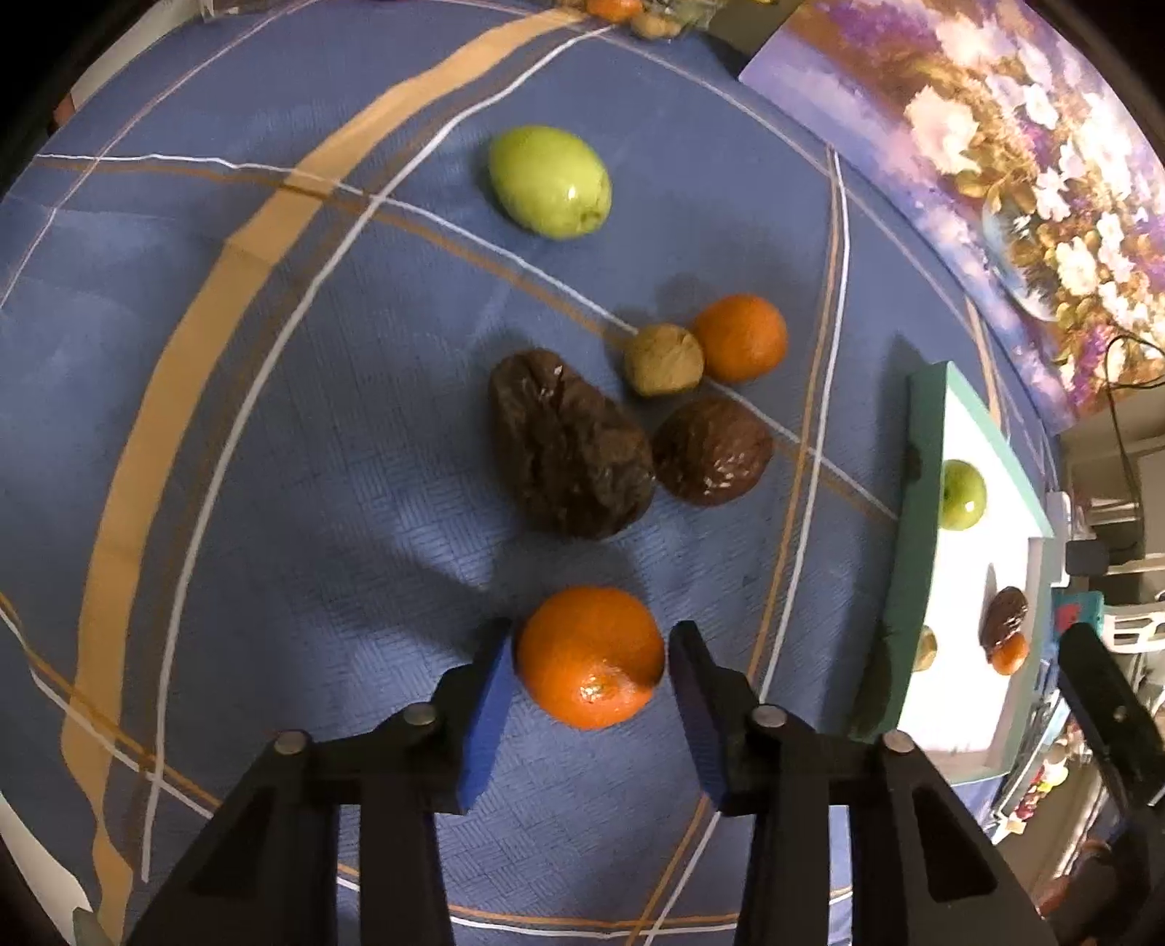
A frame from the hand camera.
If the image is covered over from the top downward, is the green fruit at [547, 179] hidden before the dark brown fruit at [572, 455]?
=> yes
If this photo were flipped upside down, would the green fruit at [547, 179] appear below the dark brown fruit at [572, 455]?
=> yes
